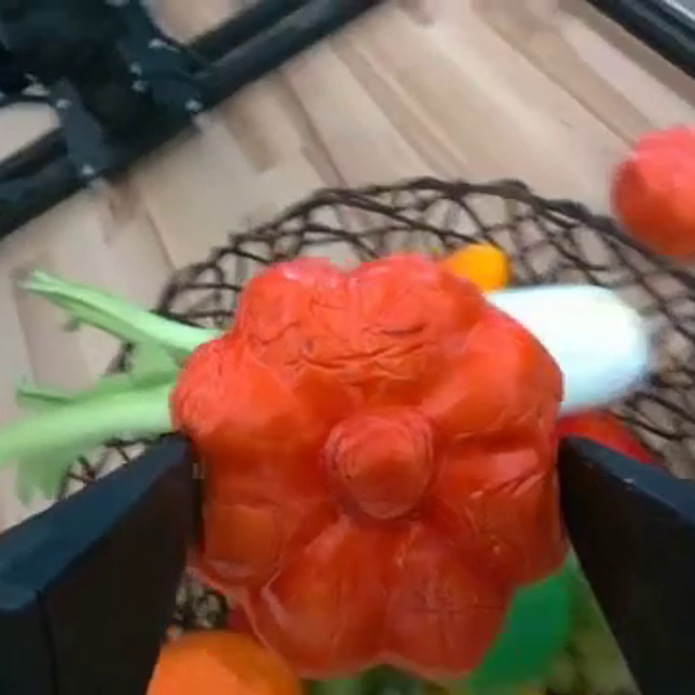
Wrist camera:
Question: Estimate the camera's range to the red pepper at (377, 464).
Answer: 0.093 m

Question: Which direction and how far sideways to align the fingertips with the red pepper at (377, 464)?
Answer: Left: 0.003 m

